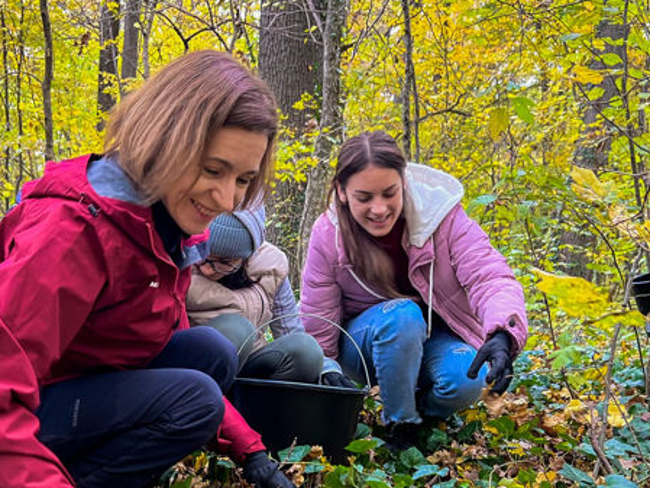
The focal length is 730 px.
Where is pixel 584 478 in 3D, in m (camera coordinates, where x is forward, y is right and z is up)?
(2.19, 0.76, -0.69)

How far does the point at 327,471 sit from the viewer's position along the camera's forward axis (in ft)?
7.31

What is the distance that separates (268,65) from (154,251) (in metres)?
4.10

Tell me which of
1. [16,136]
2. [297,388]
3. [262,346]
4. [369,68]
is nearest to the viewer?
[297,388]

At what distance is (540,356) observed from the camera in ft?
14.2

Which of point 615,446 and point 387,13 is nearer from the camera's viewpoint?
point 615,446

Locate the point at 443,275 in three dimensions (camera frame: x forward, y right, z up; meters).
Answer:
(2.98, 0.48, -0.13)

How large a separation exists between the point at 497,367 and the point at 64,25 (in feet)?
25.9

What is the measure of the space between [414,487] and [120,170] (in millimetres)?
1306

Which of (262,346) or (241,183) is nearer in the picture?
(241,183)

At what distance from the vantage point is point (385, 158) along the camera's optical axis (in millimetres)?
2802

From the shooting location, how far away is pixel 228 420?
6.84 feet

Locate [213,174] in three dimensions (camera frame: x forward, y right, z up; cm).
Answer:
(175, -27, 17)

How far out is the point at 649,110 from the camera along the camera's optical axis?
4.03 metres

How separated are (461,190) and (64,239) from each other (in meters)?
1.83

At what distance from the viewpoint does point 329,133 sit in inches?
187

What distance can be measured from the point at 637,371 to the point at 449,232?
1.55m

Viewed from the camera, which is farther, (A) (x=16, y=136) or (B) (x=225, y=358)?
(A) (x=16, y=136)

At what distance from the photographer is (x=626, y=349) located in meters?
4.71

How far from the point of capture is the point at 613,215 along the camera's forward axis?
179 centimetres

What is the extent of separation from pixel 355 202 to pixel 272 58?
2.98 metres

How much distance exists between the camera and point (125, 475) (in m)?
1.79

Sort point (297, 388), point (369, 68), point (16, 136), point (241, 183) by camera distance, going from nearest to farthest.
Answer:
point (241, 183) < point (297, 388) < point (16, 136) < point (369, 68)
